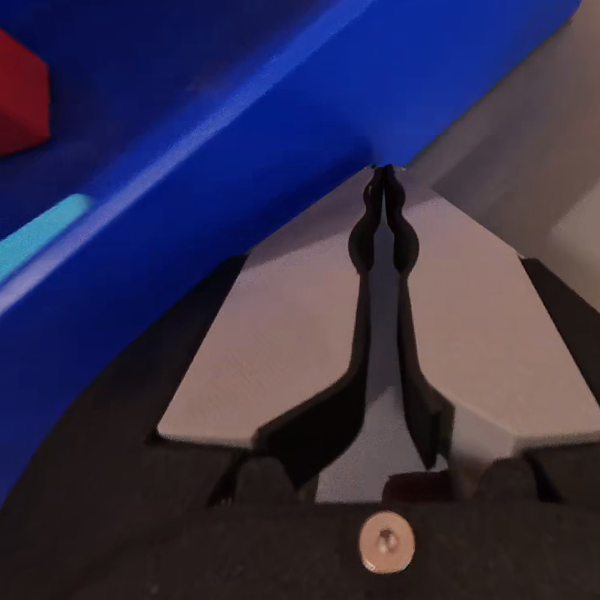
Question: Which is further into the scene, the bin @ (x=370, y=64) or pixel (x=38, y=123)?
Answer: Pixel (x=38, y=123) sits farther back.

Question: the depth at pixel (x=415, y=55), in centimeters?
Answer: About 9.6 centimetres.

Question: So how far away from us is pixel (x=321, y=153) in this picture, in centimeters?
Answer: I'd estimate 10.4 centimetres.

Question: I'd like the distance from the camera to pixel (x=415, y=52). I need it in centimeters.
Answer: 9.5 centimetres or so.

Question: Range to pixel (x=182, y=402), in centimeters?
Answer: I'd say 7.6 centimetres.

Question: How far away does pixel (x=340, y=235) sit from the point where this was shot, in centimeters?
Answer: About 10.1 centimetres from the camera.

